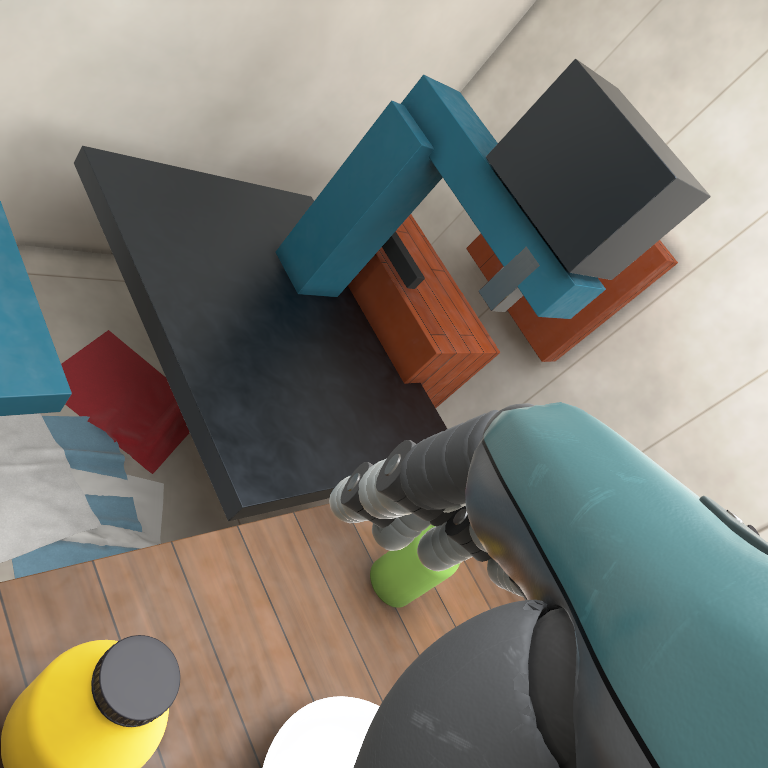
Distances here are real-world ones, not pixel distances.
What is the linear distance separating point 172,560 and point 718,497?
4.707 ft

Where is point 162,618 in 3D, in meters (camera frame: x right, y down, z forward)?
(-0.225, 0.239, 0.715)

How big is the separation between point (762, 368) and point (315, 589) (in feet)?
4.242

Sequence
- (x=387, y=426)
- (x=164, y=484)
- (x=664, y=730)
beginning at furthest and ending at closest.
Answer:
1. (x=164, y=484)
2. (x=387, y=426)
3. (x=664, y=730)

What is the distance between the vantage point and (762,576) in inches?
3.26

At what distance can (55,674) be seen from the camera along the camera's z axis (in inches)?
21.15

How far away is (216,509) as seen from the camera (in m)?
1.741

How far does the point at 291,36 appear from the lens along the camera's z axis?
170.4cm

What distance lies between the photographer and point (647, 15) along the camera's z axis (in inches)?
70.68

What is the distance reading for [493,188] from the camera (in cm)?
131.2

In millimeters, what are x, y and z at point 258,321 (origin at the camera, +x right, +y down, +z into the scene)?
(-261, -130, 1463)

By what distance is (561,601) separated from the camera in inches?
3.80

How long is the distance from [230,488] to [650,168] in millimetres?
847

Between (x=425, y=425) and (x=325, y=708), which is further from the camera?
(x=425, y=425)

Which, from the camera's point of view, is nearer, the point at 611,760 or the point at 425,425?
the point at 611,760

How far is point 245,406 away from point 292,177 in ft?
3.538

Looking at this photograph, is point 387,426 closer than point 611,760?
No

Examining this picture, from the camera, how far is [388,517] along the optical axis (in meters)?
0.196

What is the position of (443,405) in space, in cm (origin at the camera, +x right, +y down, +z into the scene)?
(19.2, 6.9, 226.1)

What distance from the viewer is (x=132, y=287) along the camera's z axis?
4.398ft

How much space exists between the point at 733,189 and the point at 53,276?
173.0cm

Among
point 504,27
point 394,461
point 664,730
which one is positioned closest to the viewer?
point 664,730

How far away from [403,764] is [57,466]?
63.30 inches
